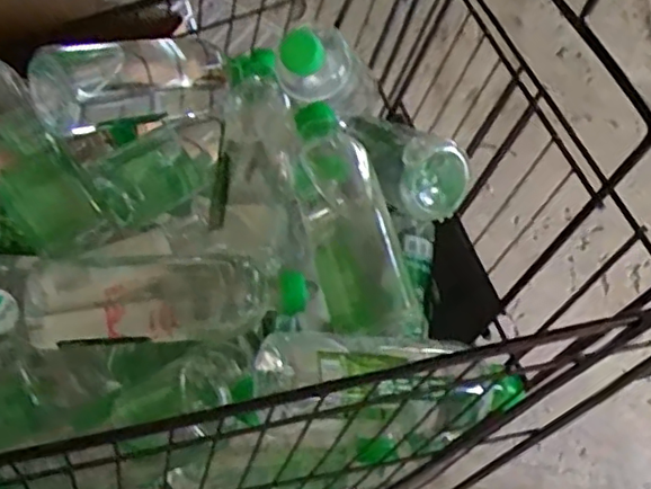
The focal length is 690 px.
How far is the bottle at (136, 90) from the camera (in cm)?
56.9
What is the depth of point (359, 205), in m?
0.52
